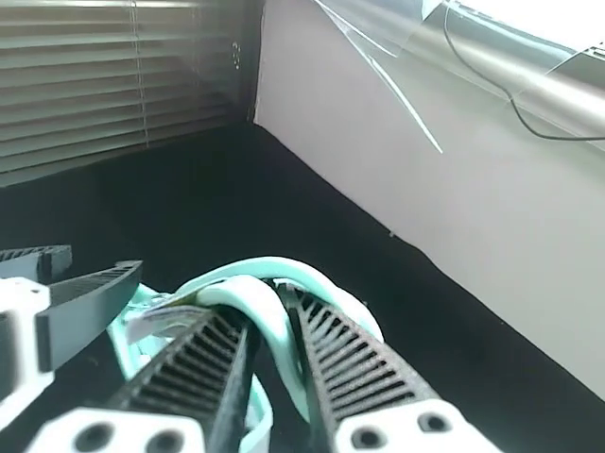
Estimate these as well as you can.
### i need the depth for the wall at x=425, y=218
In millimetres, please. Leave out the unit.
543

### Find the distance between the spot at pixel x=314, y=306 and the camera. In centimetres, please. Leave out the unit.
12.0

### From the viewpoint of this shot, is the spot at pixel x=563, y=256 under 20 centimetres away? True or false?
false

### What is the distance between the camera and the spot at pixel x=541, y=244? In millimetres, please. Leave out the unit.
435

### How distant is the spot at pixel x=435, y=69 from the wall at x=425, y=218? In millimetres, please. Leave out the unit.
182

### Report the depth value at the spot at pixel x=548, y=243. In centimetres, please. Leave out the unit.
42.8

